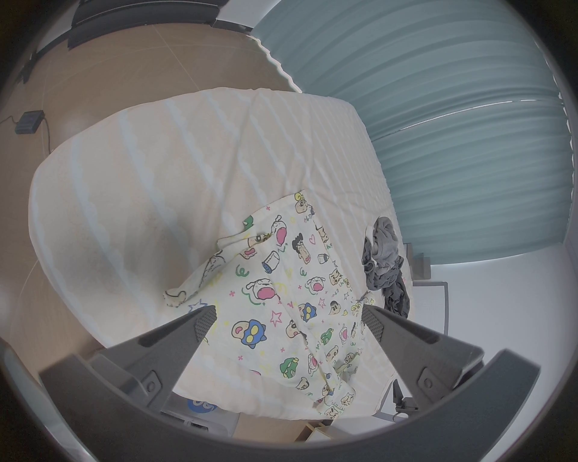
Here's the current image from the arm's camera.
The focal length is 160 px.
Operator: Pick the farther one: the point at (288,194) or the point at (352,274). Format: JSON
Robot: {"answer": "point at (352,274)"}
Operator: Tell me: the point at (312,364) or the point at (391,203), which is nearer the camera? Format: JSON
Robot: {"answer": "point at (312,364)"}
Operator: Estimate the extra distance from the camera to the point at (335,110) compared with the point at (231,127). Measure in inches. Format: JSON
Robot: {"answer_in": 15}
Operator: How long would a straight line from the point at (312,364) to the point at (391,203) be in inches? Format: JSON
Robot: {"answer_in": 48}
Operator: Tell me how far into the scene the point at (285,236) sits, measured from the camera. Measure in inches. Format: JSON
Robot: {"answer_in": 11}
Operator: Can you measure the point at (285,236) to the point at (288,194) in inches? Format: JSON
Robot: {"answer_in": 3}
